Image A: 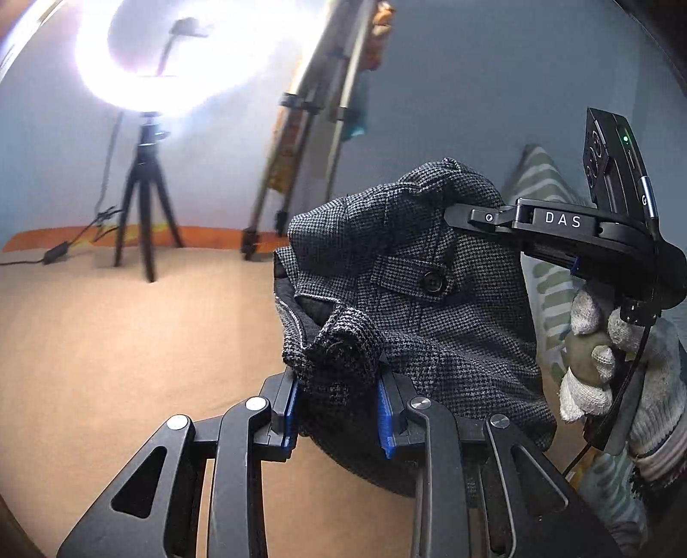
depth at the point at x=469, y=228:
6.4 inches
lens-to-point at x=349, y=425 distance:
3.9 inches
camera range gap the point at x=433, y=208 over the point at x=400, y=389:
3.6 inches
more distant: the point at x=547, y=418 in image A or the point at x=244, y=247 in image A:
the point at x=244, y=247 in image A
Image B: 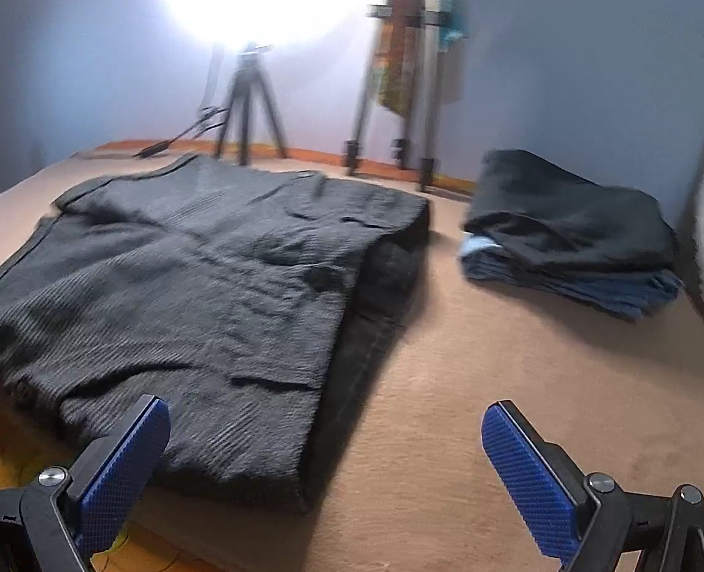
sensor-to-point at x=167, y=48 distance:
22.7 inches
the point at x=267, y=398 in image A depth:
3.2 inches
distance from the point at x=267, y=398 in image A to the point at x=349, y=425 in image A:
1.6 inches
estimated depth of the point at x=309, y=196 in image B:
16.4 inches
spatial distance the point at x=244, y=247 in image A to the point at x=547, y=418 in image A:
16.1 inches
